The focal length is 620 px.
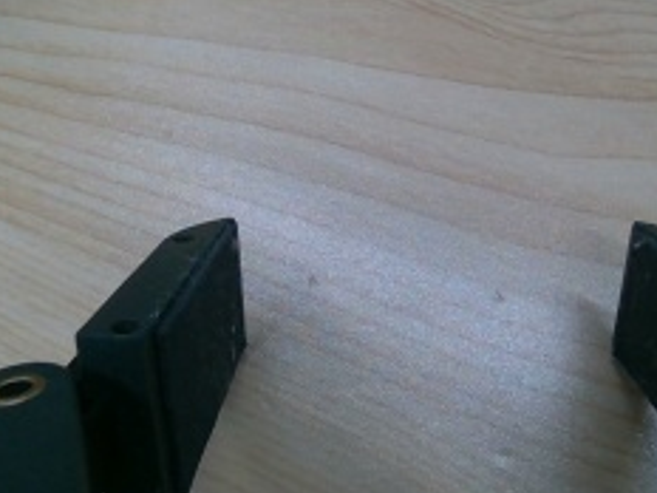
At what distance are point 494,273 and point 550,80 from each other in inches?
1.93

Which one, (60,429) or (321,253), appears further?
(321,253)

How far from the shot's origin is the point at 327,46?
0.139 m

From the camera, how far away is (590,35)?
0.443 feet

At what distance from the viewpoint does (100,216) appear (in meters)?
0.122

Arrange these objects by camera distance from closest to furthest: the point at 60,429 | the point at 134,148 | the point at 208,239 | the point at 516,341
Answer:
the point at 60,429, the point at 208,239, the point at 516,341, the point at 134,148

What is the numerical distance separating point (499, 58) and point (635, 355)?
0.072 meters

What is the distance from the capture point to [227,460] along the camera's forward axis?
9.9cm

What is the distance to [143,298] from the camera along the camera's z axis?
66 mm

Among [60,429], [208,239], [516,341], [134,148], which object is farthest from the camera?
[134,148]

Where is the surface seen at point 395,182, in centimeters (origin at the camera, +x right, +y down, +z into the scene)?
(1.3, -1.2, 12.0)

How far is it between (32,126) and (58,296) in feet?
0.135

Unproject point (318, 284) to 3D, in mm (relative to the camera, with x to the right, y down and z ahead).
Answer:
(-2, 7, 111)

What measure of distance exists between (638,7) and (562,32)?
21 mm

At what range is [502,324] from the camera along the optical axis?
105 millimetres

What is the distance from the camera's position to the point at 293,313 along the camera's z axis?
10.9 centimetres

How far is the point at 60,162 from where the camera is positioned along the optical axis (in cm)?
12.8

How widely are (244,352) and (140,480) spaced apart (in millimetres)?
45

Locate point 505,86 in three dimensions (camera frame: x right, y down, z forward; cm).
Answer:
(3.8, -3.5, 13.0)

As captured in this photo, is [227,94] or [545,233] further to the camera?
[227,94]

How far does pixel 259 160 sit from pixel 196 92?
2.3 centimetres

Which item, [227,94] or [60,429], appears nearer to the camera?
[60,429]

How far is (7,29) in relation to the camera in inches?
5.80
